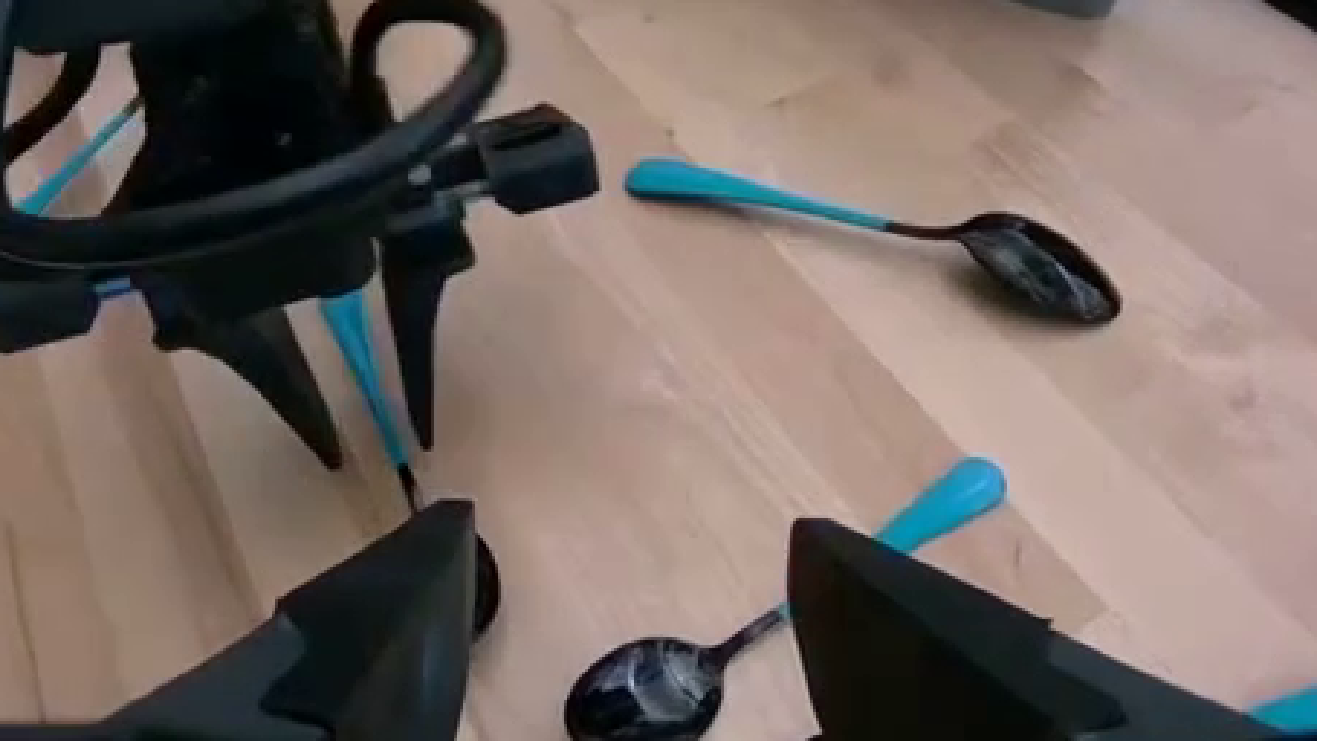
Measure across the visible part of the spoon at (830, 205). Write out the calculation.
Real span ≈ 18.3 cm
Endpoints: (671, 159), (1115, 290)
Span in the image = √((1115 - 671)² + (290 - 159)²) = 463 px
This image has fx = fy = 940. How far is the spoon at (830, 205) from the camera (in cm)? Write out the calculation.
Distance from the camera = focal length · real span / span in the image = 940 · 18.3 / 463 = 37.2 cm
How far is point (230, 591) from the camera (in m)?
0.309
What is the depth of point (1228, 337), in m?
0.347
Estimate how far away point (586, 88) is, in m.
0.444
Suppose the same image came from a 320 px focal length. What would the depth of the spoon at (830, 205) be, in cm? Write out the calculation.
Distance from the camera = focal length · real span / span in the image = 320 · 18.3 / 463 = 12.6 cm
